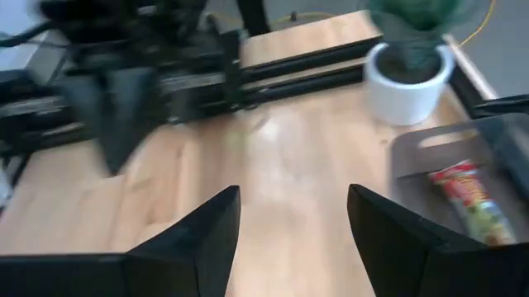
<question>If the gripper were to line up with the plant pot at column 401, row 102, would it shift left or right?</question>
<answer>right</answer>
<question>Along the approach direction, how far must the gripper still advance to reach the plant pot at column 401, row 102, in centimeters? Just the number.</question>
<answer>23.4</answer>
